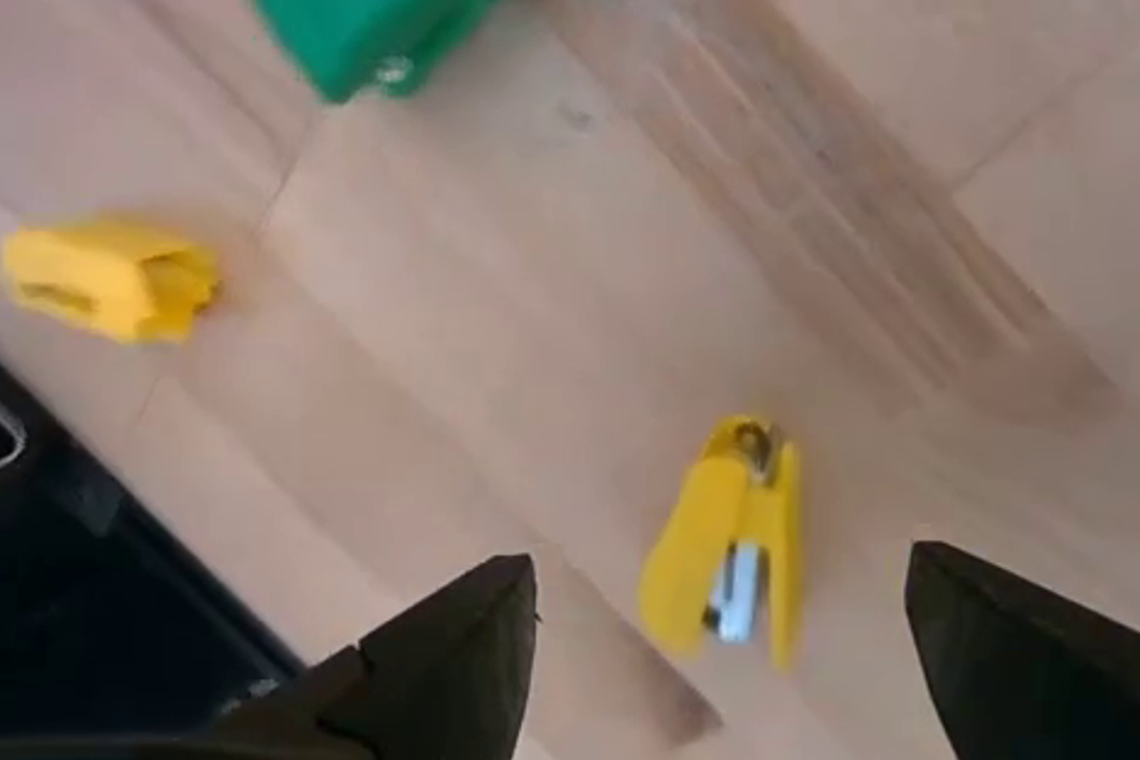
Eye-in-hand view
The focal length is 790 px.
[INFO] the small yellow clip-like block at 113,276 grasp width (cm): 2.3
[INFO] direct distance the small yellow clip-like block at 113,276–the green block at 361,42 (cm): 8.0
